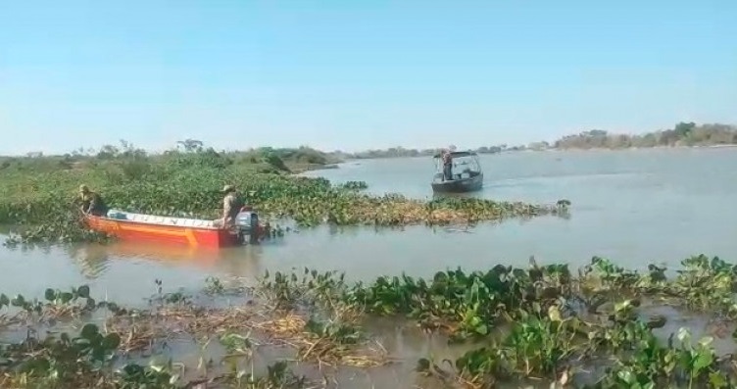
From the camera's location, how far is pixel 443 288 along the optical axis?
6910mm

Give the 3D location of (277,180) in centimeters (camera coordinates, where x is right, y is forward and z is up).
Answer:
(-421, 3109, 64)

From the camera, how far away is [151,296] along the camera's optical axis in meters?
8.76

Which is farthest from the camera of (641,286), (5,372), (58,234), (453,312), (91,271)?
(58,234)

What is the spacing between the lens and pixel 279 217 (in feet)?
59.8

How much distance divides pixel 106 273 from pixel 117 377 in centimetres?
592

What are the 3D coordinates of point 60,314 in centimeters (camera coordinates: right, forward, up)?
(-344, 746, -133)

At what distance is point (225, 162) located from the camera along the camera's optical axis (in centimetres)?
5078

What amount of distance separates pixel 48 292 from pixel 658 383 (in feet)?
20.6

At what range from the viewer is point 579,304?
7445mm

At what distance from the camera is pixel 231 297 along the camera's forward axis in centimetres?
851

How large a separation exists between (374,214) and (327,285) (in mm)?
9106

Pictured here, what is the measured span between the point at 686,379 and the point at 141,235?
36.0 ft

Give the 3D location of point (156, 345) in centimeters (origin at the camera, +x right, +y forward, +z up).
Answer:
(-204, 645, -145)

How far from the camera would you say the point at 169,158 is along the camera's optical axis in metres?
47.3

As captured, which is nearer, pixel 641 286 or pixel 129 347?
pixel 129 347

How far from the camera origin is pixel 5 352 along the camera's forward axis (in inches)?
232

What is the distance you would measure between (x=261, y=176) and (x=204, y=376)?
96.6 ft

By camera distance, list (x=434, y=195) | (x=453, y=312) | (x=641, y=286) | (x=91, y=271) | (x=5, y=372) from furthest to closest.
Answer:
1. (x=434, y=195)
2. (x=91, y=271)
3. (x=641, y=286)
4. (x=453, y=312)
5. (x=5, y=372)

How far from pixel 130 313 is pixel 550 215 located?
12.4 meters

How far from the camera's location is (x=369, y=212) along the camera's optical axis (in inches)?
682

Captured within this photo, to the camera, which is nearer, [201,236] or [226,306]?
[226,306]

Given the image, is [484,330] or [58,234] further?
[58,234]
